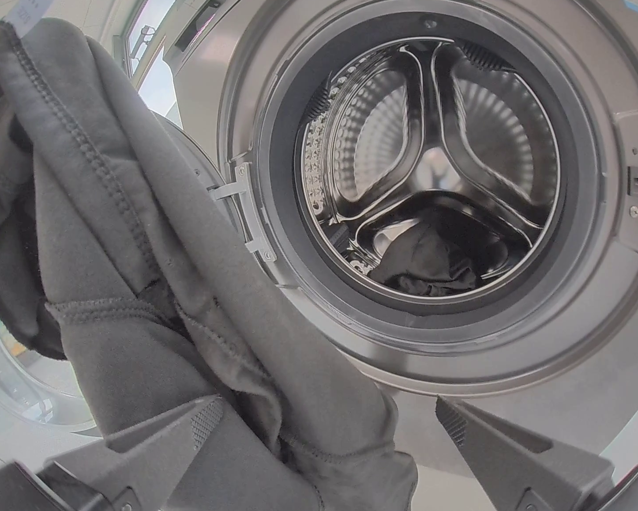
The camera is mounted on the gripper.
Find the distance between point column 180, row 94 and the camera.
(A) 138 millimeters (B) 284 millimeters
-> (B) 284 millimeters
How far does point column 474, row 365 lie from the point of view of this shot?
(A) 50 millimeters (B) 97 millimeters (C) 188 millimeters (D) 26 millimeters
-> (C) 188 millimeters
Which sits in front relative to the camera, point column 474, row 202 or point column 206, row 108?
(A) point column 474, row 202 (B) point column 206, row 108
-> (B) point column 206, row 108
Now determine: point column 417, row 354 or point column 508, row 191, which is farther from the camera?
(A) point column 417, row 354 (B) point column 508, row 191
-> (B) point column 508, row 191
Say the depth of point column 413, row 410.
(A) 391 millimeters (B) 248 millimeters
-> (B) 248 millimeters
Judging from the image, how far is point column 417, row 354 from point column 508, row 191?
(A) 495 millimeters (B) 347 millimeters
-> (B) 347 millimeters
